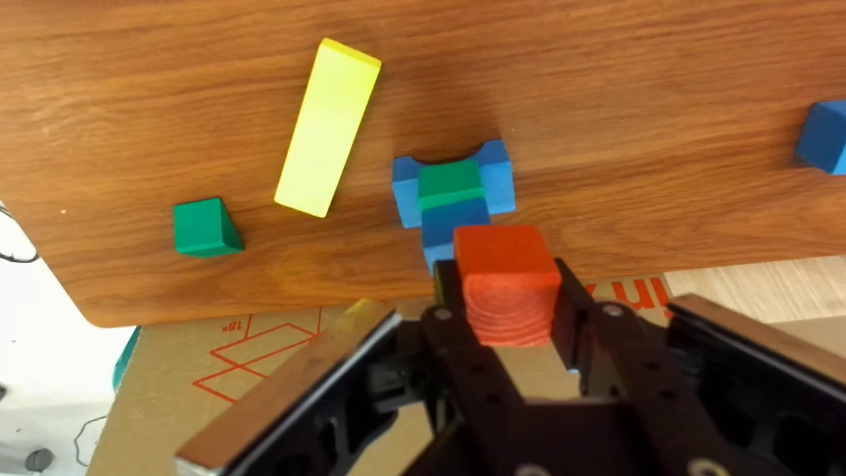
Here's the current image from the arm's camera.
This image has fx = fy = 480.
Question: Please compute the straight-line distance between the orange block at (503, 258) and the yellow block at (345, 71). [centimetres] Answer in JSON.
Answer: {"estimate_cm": 13.1}

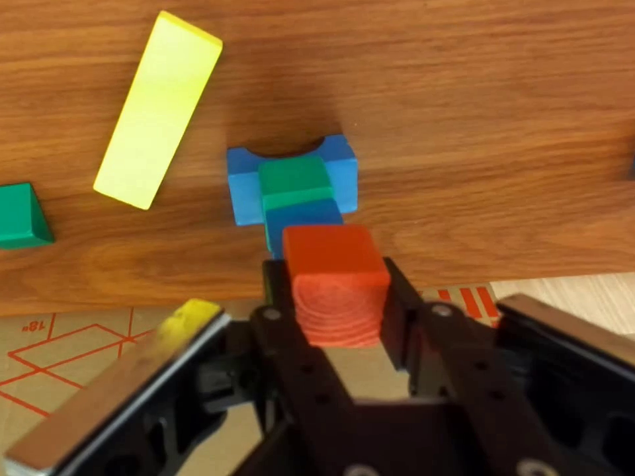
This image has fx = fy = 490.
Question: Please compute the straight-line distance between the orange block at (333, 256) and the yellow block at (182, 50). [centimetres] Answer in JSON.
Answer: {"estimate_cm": 11.7}

